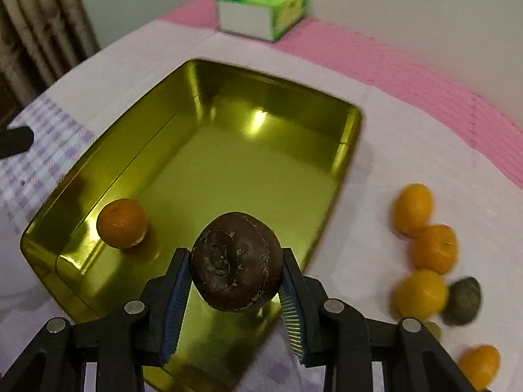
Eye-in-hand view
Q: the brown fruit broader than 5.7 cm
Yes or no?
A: no
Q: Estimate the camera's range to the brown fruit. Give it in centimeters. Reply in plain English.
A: Maybe 9.7 cm.
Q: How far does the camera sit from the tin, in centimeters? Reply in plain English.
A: 22.8 cm, roughly.
